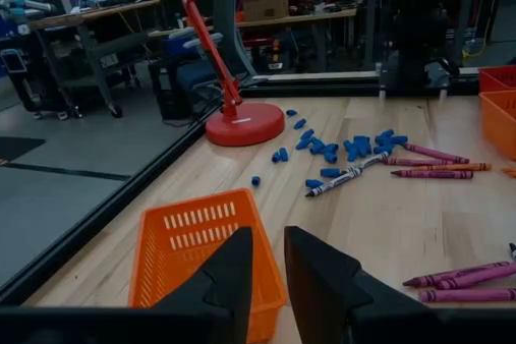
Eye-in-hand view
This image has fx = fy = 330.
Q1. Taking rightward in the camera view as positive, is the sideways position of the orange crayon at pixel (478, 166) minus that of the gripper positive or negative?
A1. positive

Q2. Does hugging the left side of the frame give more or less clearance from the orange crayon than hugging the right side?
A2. more

